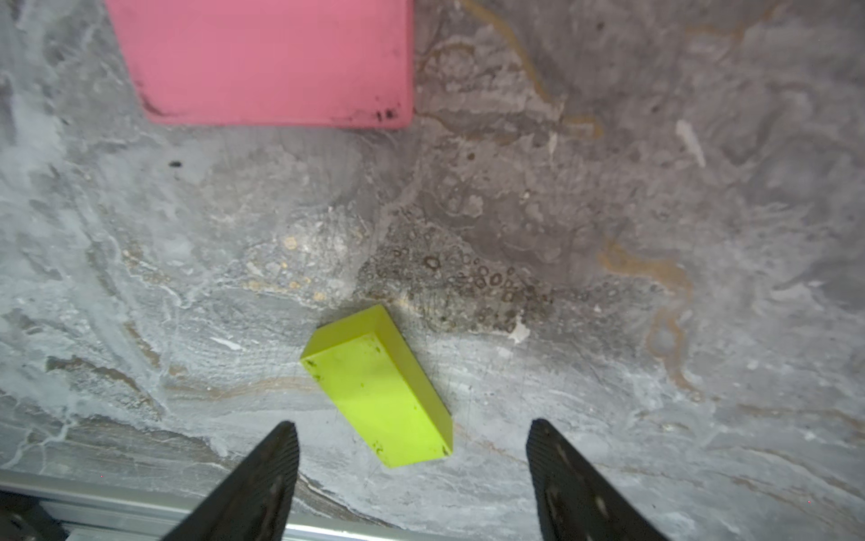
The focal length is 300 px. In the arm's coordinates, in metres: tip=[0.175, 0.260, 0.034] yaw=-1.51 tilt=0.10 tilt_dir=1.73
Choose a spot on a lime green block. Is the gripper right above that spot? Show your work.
Lime green block: pixel (358, 359)
Spot straight below the gripper: (421, 408)
Gap right in the picture ≈ -0.020 m
Gap up in the picture ≈ 0.019 m
Picture right, in the arm's axes = (cos(yaw), sin(yaw)) = (cos(-1.51), sin(-1.51)) = (0.061, -0.998)
Picture up, in the arm's axes = (-sin(yaw), cos(yaw)) = (0.998, 0.061)
Move = gap right * picture right + gap up * picture up = -0.020 * (0.061, -0.998) + 0.019 * (0.998, 0.061) = (0.018, 0.021) m
Goal = tip + move = (0.175, 0.260) + (0.018, 0.021) = (0.193, 0.281) m
Length of the move = sqrt(0.018^2 + 0.021^2) = 0.028 m
Lined up (within 0.02 m)? 0.028 >= 0.02, so no
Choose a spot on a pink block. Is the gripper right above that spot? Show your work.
Pink block: pixel (311, 62)
Spot straight below the gripper: (421, 408)
Gap right in the picture ≈ -0.023 m
Gap up in the picture ≈ 0.095 m
Picture right, in the arm's axes = (cos(yaw), sin(yaw)) = (cos(-1.51), sin(-1.51)) = (0.061, -0.998)
Picture up, in the arm's axes = (-sin(yaw), cos(yaw)) = (0.998, 0.061)
Move = gap right * picture right + gap up * picture up = -0.023 * (0.061, -0.998) + 0.095 * (0.998, 0.061) = (0.093, 0.029) m
Goal = tip + move = (0.175, 0.260) + (0.093, 0.029) = (0.268, 0.289) m
Length of the move = sqrt(0.093^2 + 0.029^2) = 0.097 m
Lined up (within 0.02 m)? 0.097 >= 0.02, so no
